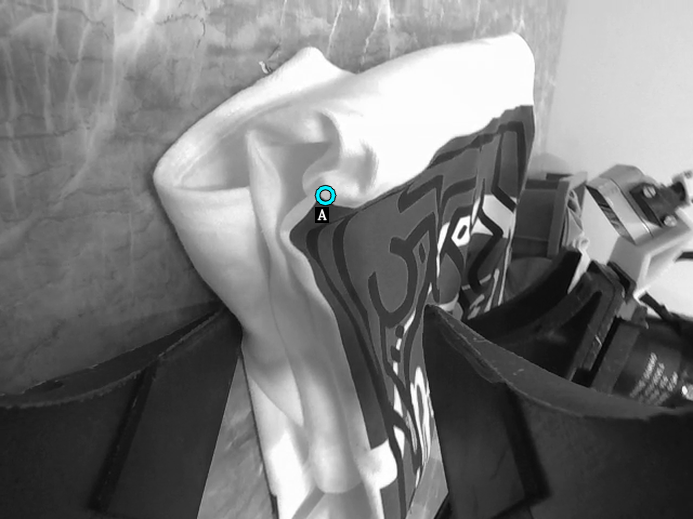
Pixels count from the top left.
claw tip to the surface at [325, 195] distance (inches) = 1.9
